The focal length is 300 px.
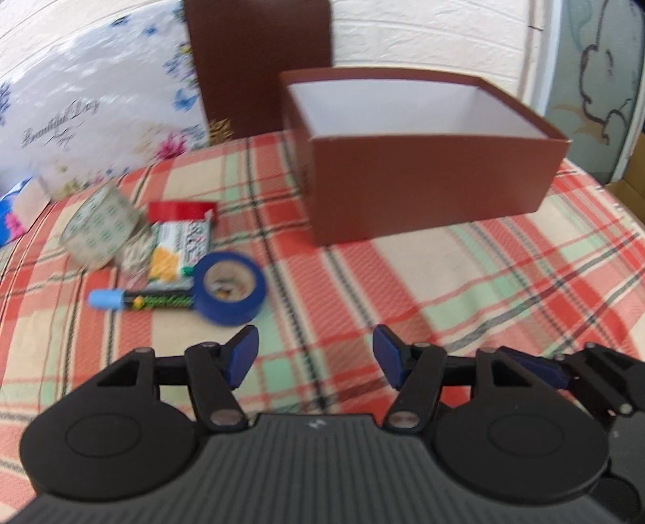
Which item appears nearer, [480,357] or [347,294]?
[480,357]

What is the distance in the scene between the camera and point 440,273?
0.23 m

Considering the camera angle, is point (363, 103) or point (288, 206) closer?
point (288, 206)

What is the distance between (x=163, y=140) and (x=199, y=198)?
0.553 feet

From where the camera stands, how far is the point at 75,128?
1.045 feet

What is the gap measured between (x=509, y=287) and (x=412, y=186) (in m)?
0.12

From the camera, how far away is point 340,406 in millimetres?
165

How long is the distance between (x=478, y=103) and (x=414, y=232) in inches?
9.81

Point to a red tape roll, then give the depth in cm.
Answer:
(179,211), 24.3 cm

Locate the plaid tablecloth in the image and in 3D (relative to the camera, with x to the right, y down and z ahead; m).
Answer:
[423,282], at (0.087, 0.018, 0.228)

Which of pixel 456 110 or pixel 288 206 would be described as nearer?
pixel 288 206

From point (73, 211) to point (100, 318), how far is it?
0.23m

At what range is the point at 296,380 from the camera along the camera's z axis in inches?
7.04

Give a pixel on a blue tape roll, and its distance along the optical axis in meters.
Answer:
(230, 288), 0.205 meters

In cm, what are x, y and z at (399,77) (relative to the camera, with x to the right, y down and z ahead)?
(10.6, -22.7, 31.3)

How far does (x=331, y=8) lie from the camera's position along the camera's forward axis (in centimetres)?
32.6

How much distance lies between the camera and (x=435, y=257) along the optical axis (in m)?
0.24

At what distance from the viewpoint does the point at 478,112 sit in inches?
13.56

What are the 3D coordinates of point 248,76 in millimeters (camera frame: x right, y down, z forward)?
(-95, -263, 368)

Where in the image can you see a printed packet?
(184, 242)

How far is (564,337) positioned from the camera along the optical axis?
172 millimetres

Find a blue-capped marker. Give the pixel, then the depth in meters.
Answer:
(137, 300), 0.209 meters

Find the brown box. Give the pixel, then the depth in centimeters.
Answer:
(427, 194), 23.2 centimeters
